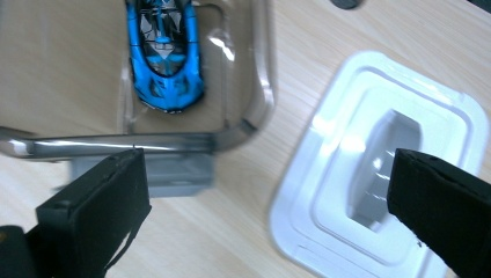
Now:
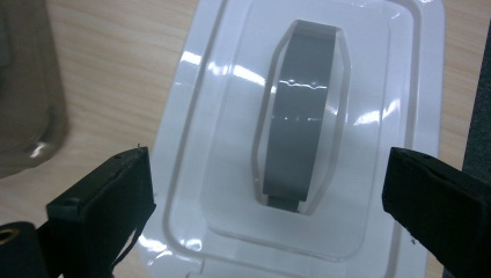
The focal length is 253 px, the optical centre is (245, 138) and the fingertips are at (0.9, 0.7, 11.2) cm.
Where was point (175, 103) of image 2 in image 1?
[308, 141]
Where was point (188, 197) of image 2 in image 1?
[303, 199]
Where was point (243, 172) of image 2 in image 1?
[341, 195]
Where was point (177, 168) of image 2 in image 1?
[302, 181]
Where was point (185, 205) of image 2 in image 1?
[301, 204]
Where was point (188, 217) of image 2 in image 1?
[301, 212]
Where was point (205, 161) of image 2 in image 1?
[319, 182]
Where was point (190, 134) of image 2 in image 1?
[314, 163]
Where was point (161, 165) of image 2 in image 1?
[294, 176]
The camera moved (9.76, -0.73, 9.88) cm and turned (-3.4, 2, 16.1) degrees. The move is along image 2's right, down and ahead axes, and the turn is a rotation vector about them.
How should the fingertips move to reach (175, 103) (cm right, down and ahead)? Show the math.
Match in image 1: (308, 141)
Lens distortion: small
With the camera's turn undone = (308, 141) rotated by (3.4, -2, -16.1) degrees = (295, 110)
Disparity in x = 295 - 175 = 120 px
Pixels from centre = 295 - 245 = 50 px
Depth = (focal length * move right - pixels from centre * move ahead) / disparity = (253 * 9.76 - 50 * 9.88) / 120 = (2469.28 - 494) / 120 = 1975.28 / 120 = 16.5 cm
Right of the camera = (x - centre x) * depth / focal length = (175 - 245) * 16.5 / 253 = -4.6 cm
Down from the camera = (y - centre y) * depth / focal length = (103 - 138) * 16.5 / 253 = -2.3 cm
Offset = (right, down, depth) - fingertips = (-4.6, -2.3, 16.5) - (0.9, 0.7, 11.2) = (-5.5, -3.0, 5.3) cm
If I closed now, would that point be between the fingertips? no
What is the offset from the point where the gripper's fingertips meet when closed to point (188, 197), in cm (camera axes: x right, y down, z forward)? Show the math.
Match in image 1: (303, 199)
Lens distortion: small
With the camera's turn undone = (303, 199) rotated by (3.4, -2, -16.1) degrees = (306, 166)
Disparity in x = 306 - 188 = 118 px
Pixels from centre = 306 - 245 = 61 px
Depth = (focal length * move right - pixels from centre * move ahead) / disparity = (253 * 9.76 - 61 * 9.88) / 118 = (2469.28 - 602.68) / 118 = 1866.6 / 118 = 15.8 cm
Right of the camera = (x - centre x) * depth / focal length = (188 - 245) * 15.8 / 253 = -3.6 cm
Down from the camera = (y - centre y) * depth / focal length = (197 - 138) * 15.8 / 253 = 3.7 cm
Offset = (right, down, depth) - fingertips = (-3.6, 3.7, 15.8) - (0.9, 0.7, 11.2) = (-4.5, 3.0, 4.6) cm
If I closed now, would that point be between the fingertips? no
